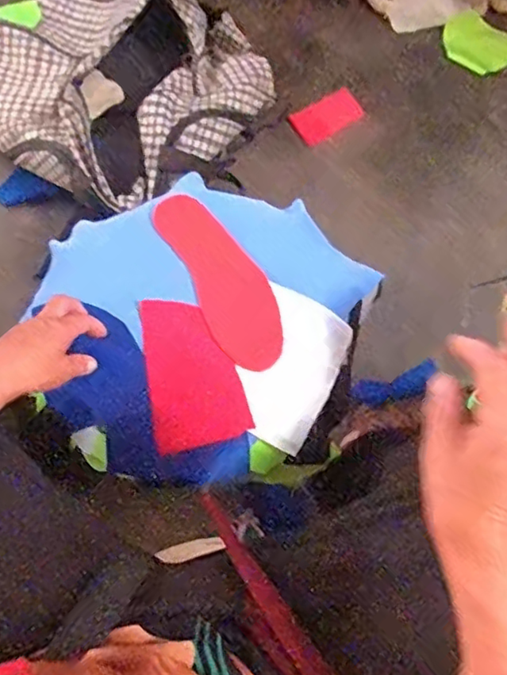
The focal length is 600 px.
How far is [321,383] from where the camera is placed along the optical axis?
0.617 metres

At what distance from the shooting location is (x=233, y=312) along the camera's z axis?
628 millimetres

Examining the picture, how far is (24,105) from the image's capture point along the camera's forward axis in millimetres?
974

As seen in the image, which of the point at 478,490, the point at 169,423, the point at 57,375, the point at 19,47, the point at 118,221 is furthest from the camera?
the point at 19,47

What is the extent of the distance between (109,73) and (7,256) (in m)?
0.374

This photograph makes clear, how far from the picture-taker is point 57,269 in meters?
0.685

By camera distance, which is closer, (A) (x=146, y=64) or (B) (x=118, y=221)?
(B) (x=118, y=221)

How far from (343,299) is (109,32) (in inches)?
25.50

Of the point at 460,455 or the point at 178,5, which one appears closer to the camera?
the point at 460,455

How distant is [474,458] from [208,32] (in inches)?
36.19

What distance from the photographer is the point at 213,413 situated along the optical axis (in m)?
0.609

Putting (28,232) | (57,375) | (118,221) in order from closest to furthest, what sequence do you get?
(57,375) → (118,221) → (28,232)

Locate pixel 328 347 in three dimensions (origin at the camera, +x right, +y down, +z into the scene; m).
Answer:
(0.079, 0.011, 0.629)

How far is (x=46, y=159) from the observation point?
0.927 m

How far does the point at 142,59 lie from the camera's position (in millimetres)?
1022

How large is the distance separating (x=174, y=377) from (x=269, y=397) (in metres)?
0.102

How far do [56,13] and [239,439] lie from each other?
32.90 inches

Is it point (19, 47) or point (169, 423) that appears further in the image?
point (19, 47)

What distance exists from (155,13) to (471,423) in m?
0.912

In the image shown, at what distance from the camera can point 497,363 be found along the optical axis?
368 mm

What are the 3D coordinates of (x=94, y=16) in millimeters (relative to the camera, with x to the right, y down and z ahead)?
(-269, -542, 1014)

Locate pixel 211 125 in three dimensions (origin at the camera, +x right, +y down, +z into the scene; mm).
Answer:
(-67, -334, 951)

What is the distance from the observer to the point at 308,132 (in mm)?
1114
